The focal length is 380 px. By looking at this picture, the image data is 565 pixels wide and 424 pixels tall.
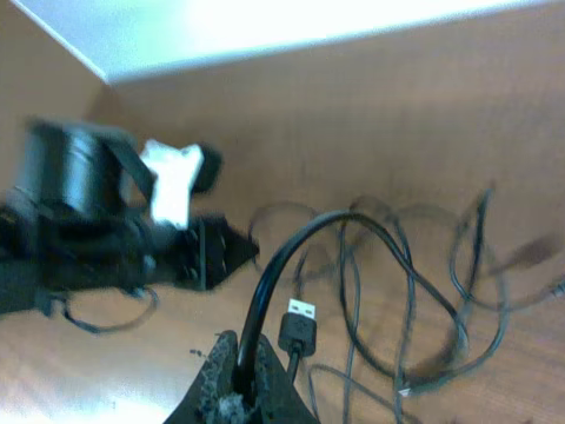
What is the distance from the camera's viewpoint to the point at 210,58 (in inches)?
29.03

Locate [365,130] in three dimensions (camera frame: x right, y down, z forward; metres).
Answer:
(0.103, -0.103, 0.491)

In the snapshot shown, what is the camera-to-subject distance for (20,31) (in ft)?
2.53

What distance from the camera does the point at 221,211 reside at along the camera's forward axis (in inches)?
21.36

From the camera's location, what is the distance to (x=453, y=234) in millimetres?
385

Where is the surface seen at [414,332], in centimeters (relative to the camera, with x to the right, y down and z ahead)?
(12.0, 11.0, 36.0)

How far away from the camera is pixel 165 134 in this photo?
0.70m

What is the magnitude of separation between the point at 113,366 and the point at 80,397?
67mm

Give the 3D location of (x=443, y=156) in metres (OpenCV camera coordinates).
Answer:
(0.172, -0.060, 0.428)

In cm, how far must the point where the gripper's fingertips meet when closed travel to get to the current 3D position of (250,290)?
37.1

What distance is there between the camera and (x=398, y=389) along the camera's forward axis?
1.131ft

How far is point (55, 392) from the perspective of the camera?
531 mm

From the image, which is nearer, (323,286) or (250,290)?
(323,286)

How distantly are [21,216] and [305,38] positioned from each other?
521mm

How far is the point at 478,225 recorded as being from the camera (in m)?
0.38

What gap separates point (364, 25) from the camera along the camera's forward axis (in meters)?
0.56

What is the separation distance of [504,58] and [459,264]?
24.8 cm

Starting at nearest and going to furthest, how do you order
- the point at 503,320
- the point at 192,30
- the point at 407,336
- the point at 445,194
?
1. the point at 503,320
2. the point at 407,336
3. the point at 445,194
4. the point at 192,30

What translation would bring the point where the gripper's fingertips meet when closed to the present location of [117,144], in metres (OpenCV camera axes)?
(-0.103, -0.080, 0.153)

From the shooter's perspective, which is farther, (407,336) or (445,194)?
(445,194)

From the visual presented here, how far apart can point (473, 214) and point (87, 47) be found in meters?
0.87

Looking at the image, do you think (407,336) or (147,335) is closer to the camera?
(407,336)

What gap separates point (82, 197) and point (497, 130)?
39.9cm

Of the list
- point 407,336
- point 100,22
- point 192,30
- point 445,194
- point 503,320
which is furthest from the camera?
point 100,22

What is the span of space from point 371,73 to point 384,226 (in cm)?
23.1

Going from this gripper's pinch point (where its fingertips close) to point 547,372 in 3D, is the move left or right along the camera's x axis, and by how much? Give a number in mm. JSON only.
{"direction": "right", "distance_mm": 209}

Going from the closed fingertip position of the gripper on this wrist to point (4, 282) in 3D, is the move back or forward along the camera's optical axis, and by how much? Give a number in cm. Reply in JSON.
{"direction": "forward", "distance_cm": 11.7}
